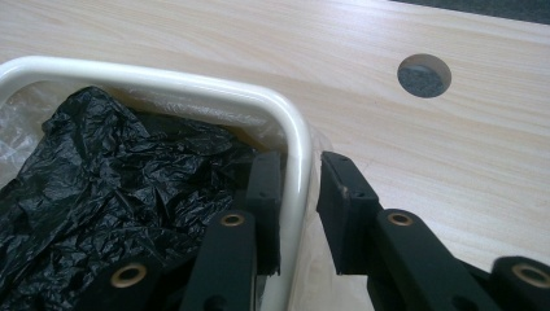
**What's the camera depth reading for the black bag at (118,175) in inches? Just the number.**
4.4

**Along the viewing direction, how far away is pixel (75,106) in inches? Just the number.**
5.1

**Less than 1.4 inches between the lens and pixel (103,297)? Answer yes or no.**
No.

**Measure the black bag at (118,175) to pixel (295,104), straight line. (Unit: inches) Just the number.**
7.6

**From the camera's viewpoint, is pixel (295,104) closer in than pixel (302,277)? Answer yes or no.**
No.

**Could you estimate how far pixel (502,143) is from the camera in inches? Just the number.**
9.7

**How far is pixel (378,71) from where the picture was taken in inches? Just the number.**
11.0

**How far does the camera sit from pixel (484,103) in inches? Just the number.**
10.2

